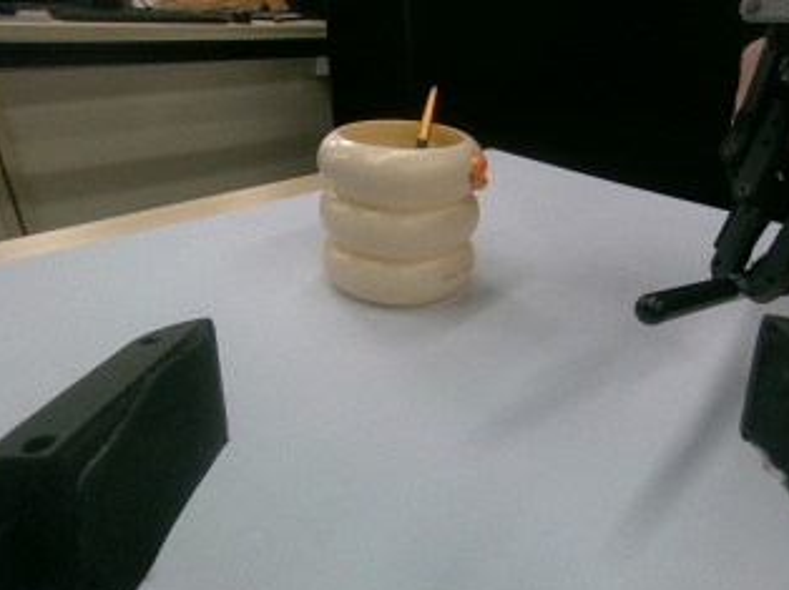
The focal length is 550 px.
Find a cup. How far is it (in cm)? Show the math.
Location: (398, 214)
Opposite edges: (323, 214), (478, 206)
Span in the image = sqrt((478 - 323)**2 + (214 - 206)**2) = 155 px
Actual span ~ 9.6 cm
Depth = focal length * actual span / span in the image = 550 * 9.6 / 155 = 34.1 cm
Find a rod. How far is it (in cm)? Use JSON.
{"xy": [687, 300], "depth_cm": 20.6}
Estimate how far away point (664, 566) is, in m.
0.195
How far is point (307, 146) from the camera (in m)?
1.864
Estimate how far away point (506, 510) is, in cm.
21.3
